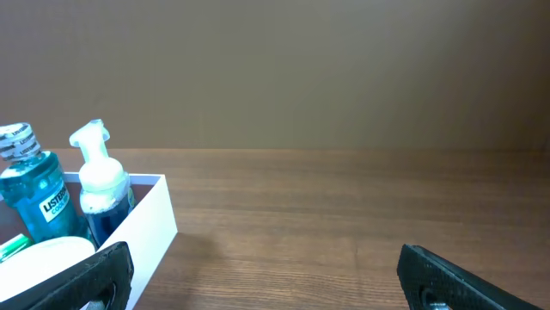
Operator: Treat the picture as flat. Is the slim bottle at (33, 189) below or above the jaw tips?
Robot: above
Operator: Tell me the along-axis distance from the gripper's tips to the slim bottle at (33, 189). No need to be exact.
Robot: about 17 cm
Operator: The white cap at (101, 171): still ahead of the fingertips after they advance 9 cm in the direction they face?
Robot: yes
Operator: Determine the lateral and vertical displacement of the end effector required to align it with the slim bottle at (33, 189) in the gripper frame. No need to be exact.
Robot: 25 cm to the left, 8 cm down
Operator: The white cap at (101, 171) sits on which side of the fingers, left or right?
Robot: left
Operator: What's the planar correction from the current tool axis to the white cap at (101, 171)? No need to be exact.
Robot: 18 cm to the left, 7 cm down
